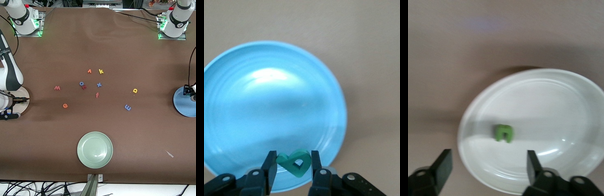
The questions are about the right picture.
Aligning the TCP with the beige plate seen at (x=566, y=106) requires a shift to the right.
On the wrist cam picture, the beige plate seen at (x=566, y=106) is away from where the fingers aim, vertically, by 4.5 cm up.
